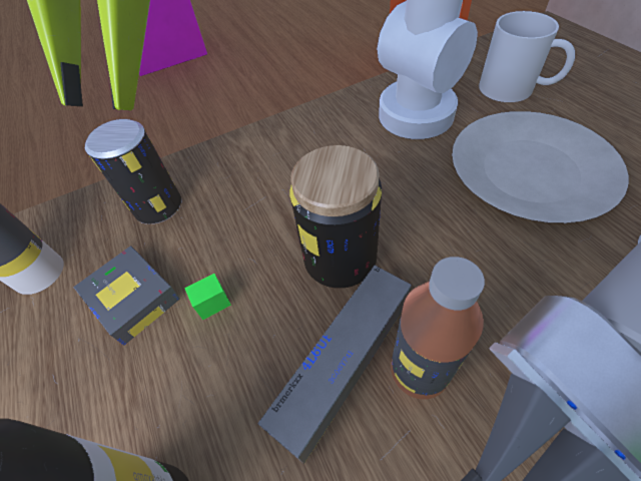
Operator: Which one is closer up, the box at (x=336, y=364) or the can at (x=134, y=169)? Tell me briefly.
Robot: The box, it seems.
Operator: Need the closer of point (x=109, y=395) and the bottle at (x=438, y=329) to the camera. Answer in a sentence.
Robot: That would be the bottle at (x=438, y=329).
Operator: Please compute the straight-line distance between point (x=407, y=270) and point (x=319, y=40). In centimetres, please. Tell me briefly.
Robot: Around 208.7 cm.
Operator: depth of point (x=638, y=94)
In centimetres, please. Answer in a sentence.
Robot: It's roughly 58.3 cm from the lens.
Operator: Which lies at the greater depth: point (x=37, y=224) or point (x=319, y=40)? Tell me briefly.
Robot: Probably point (x=319, y=40).
